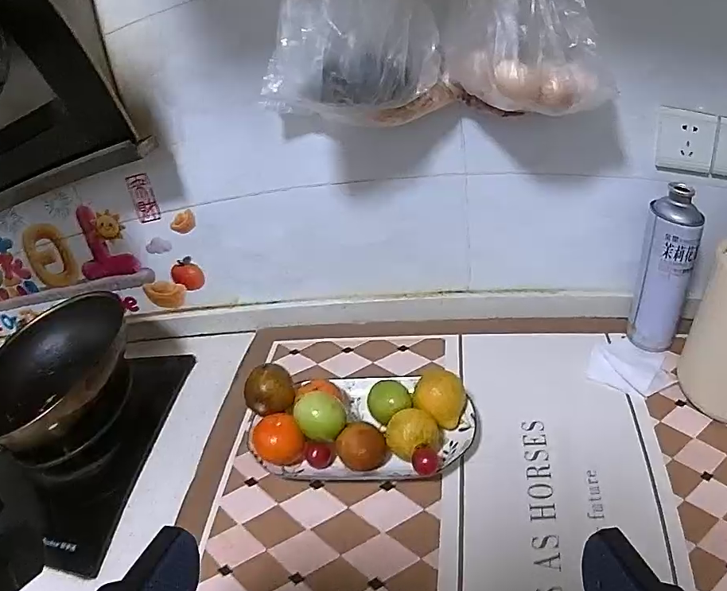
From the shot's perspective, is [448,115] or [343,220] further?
[343,220]

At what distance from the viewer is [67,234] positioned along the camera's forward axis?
747 millimetres

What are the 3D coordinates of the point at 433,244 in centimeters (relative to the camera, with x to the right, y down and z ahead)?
(9.9, -7.4, 69.6)

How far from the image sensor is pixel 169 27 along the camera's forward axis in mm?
542

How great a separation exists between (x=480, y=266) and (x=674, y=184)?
0.30 m

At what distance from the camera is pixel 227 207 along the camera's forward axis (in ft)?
2.29

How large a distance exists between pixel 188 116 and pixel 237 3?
0.17 meters

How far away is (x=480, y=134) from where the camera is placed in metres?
0.59

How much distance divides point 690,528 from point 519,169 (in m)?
0.48

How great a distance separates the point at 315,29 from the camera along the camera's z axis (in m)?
0.43

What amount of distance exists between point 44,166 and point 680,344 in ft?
3.16

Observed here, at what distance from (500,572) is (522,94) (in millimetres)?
478

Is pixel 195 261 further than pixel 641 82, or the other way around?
pixel 195 261

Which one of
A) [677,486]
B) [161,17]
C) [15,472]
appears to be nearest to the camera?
[677,486]

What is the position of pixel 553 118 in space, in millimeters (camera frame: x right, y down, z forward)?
(232, -234, 562)

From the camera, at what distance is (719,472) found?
0.44 m

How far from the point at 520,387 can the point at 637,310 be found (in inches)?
8.48

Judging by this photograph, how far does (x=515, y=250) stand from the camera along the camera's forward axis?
0.68 m

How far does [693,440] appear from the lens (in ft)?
1.60

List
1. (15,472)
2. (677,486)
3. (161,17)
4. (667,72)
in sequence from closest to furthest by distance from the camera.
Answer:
(677,486), (667,72), (161,17), (15,472)

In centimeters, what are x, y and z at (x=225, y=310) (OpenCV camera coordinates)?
(-22.9, 2.0, 79.8)

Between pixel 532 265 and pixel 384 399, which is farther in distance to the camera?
pixel 532 265

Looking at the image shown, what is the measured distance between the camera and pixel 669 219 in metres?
0.53
